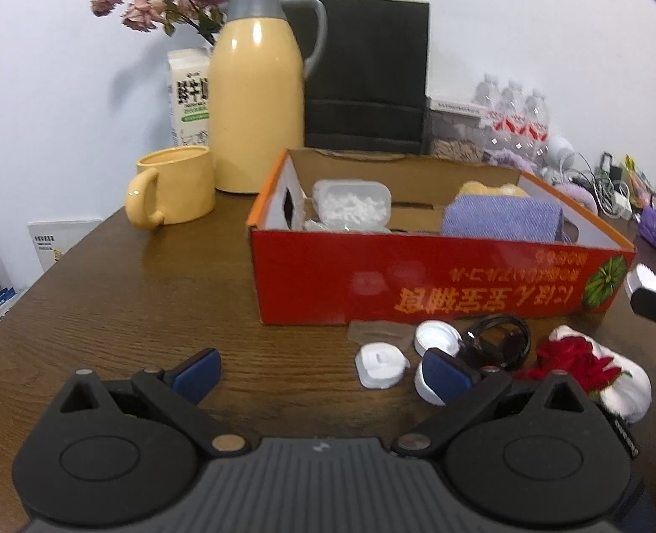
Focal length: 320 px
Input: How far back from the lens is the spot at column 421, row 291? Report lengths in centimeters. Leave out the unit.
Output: 18.9
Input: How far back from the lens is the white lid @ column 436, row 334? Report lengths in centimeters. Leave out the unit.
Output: 18.7
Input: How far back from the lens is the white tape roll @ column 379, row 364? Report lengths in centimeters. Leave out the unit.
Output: 16.9
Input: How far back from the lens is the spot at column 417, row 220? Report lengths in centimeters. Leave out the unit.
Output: 36.0
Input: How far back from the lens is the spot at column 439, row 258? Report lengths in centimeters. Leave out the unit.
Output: 17.5
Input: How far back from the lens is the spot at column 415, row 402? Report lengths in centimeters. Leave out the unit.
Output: 15.6
